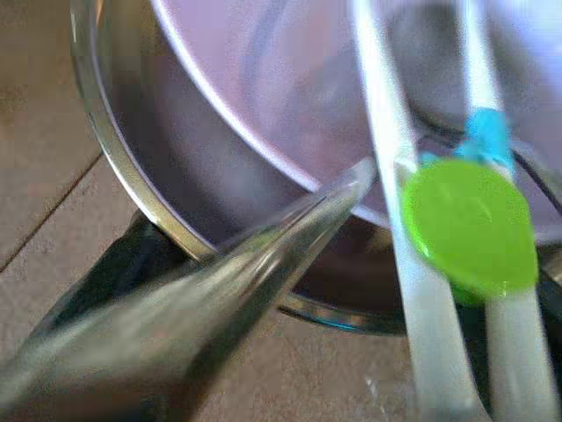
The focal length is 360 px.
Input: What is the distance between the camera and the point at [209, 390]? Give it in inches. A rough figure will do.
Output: 3 in
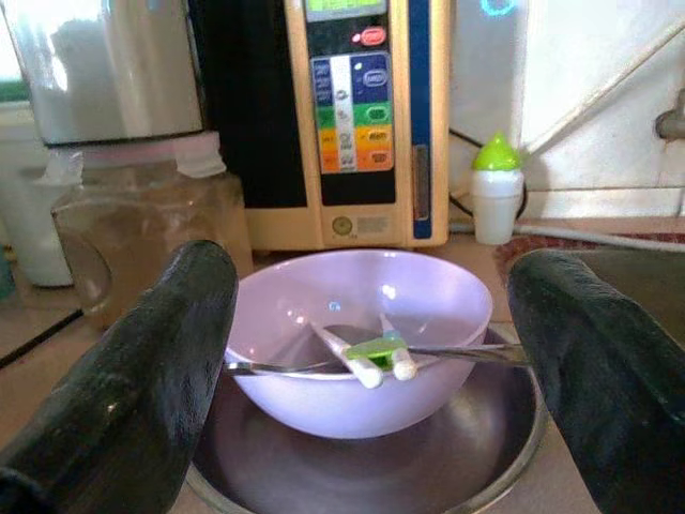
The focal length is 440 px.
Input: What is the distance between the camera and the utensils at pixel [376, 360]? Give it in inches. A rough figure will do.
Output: 7 in
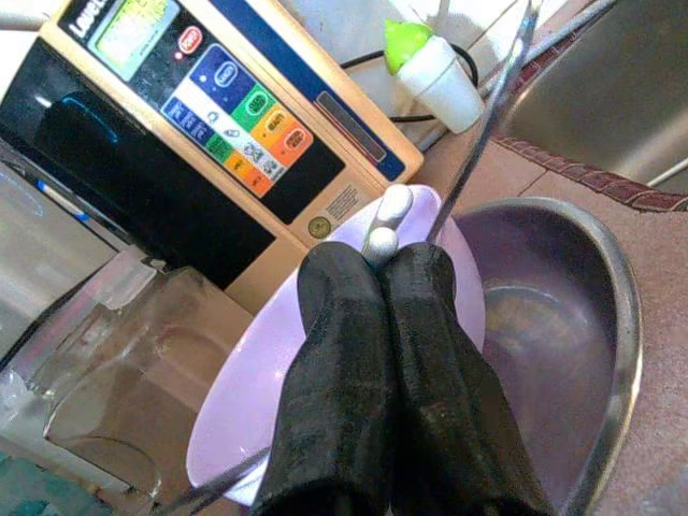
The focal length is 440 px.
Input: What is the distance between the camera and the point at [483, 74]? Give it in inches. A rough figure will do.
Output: 19 in
